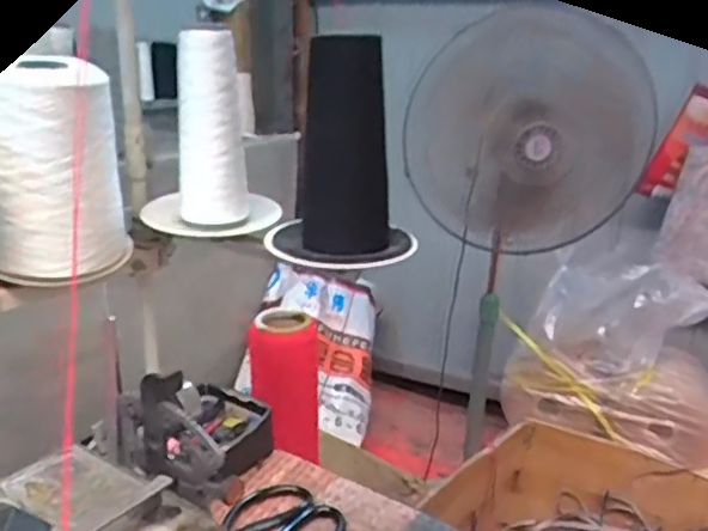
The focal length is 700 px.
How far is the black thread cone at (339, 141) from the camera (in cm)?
55.2
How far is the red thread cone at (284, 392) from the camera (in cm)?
95.8
